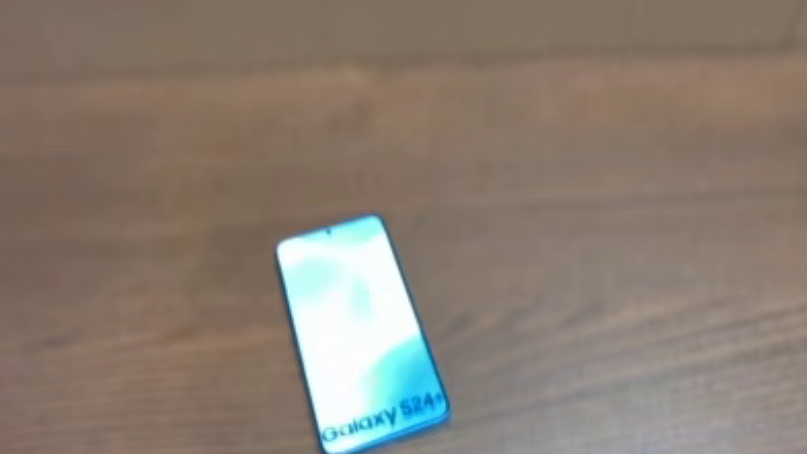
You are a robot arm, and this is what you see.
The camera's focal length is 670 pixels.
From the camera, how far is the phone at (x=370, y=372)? It's about 39.3cm away.
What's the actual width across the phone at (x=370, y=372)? 7.5cm or so.
